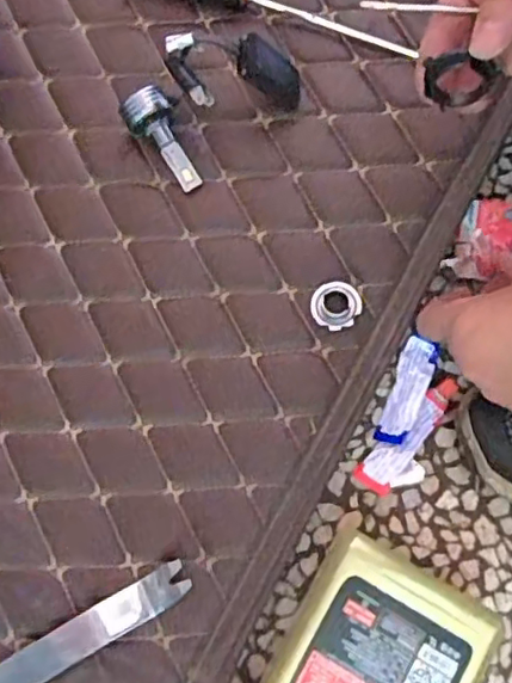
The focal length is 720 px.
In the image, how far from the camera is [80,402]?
471mm

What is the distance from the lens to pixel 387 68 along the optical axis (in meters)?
0.51

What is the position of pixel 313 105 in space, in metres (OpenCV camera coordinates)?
(0.040, -0.166, 0.500)

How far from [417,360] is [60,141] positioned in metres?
0.29

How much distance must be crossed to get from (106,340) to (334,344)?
0.15 metres

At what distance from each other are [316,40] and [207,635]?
40.3 cm

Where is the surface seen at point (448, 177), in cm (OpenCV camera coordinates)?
(13.0, -11.1, 48.3)

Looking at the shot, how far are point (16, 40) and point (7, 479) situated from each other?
0.31 m

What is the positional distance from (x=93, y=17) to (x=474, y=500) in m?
0.43

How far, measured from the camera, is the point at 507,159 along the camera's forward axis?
501 millimetres

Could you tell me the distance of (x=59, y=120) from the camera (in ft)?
1.66

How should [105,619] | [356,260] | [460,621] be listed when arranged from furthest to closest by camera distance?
1. [356,260]
2. [105,619]
3. [460,621]

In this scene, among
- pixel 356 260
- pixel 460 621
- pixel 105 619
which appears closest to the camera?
pixel 460 621

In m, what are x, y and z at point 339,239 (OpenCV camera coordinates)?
(0.056, -0.069, 0.482)

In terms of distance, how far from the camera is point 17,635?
43.7cm

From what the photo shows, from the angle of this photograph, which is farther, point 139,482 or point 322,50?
point 322,50

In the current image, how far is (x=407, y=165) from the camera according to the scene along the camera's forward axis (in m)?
0.49

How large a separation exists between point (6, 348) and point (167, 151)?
0.17 metres

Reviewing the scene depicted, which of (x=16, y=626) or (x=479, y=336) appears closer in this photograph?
(x=479, y=336)

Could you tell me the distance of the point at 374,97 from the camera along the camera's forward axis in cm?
50.2

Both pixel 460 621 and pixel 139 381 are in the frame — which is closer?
pixel 460 621

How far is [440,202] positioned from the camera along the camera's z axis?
18.91 inches

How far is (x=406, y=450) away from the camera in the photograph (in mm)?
460
